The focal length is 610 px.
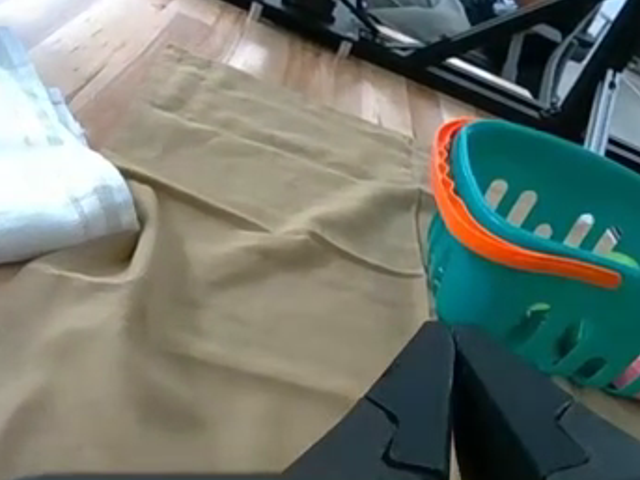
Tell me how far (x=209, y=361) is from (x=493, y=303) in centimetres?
15.4

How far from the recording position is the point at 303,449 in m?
0.27

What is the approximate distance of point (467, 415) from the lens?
0.09 meters

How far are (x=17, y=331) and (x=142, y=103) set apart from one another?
234 millimetres

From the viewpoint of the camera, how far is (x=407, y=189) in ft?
1.60

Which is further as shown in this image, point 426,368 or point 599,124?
point 599,124

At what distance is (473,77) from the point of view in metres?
0.79

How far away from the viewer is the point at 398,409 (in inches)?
2.76

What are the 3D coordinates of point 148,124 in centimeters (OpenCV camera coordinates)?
(-11.7, -8.0, 44.1)

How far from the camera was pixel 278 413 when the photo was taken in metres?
0.28

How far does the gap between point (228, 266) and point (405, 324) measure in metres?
0.11

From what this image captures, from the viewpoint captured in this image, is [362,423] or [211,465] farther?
[211,465]

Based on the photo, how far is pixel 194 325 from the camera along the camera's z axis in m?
0.30

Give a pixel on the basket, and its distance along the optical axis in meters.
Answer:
(588, 281), 0.295 meters

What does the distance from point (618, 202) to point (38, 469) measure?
1.334 ft

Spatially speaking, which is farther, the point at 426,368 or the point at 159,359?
the point at 159,359

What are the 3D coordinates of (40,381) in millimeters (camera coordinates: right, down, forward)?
(-109, 56, 254)

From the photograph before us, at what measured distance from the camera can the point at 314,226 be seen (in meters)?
0.40
